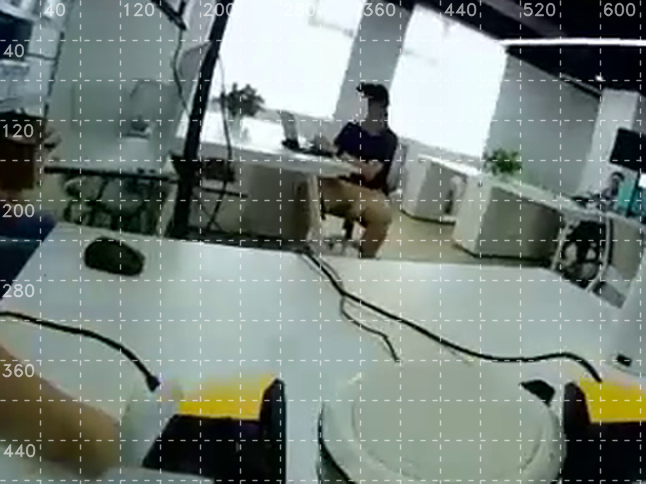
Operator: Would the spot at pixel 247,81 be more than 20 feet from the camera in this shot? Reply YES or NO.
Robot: NO.
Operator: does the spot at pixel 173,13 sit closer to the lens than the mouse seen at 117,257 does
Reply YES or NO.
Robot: NO.
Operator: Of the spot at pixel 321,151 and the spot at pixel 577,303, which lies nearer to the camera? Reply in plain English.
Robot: Between the spot at pixel 577,303 and the spot at pixel 321,151, the nearer to the camera turns out to be the spot at pixel 577,303.
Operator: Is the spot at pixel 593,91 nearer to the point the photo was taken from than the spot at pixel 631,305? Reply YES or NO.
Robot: NO.
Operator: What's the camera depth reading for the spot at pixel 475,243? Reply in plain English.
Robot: The spot at pixel 475,243 appears at a camera distance of 12.4 feet.
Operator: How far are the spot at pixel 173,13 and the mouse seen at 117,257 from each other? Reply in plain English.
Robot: The segment joining the spot at pixel 173,13 and the mouse seen at 117,257 has a length of 1.7 feet.
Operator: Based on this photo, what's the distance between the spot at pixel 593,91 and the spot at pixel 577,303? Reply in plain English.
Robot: The direct distance between the spot at pixel 593,91 and the spot at pixel 577,303 works out to 20.5 feet.
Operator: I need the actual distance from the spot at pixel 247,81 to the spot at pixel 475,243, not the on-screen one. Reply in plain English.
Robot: The spot at pixel 247,81 and the spot at pixel 475,243 sit about 9.1 feet from each other.
